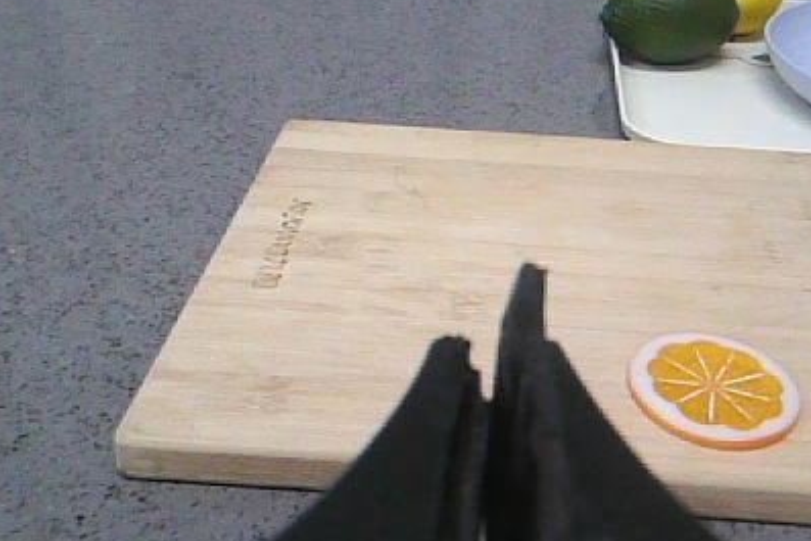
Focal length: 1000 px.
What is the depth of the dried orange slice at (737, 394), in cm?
33.3
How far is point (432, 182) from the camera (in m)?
0.472
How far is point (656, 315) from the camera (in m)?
0.388
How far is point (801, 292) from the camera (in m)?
0.407
